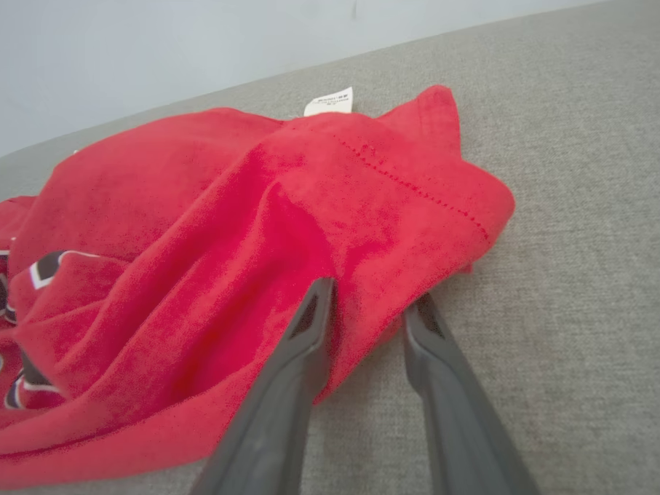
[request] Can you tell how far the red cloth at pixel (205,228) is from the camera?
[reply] approximately 137 mm
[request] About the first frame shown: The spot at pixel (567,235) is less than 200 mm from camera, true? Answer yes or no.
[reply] yes
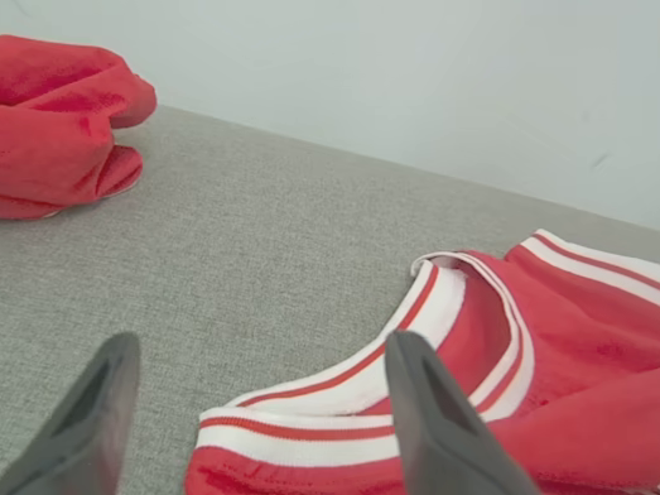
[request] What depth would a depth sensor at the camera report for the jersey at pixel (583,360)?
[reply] approximately 265 mm
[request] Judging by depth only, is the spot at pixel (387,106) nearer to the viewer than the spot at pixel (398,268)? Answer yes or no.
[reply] no
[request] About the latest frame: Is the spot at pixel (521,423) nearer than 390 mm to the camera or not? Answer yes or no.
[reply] yes
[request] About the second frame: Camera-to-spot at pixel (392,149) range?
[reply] approximately 642 mm
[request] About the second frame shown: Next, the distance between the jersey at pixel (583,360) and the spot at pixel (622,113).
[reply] approximately 433 mm
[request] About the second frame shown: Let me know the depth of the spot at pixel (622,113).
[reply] approximately 628 mm
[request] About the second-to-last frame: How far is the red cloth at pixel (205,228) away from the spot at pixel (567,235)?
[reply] approximately 129 mm
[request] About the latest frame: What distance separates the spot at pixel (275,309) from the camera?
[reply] approximately 260 mm
